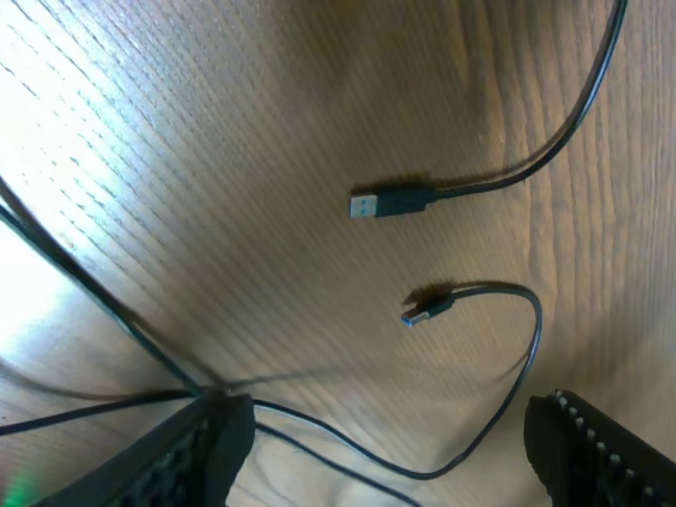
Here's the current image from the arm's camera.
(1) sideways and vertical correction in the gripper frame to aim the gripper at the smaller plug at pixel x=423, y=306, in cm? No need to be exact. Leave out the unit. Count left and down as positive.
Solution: (-2, 8)
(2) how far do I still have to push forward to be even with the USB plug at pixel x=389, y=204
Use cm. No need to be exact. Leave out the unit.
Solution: 15
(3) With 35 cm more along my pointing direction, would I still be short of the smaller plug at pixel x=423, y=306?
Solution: no
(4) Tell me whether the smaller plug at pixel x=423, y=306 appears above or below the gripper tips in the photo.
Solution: above
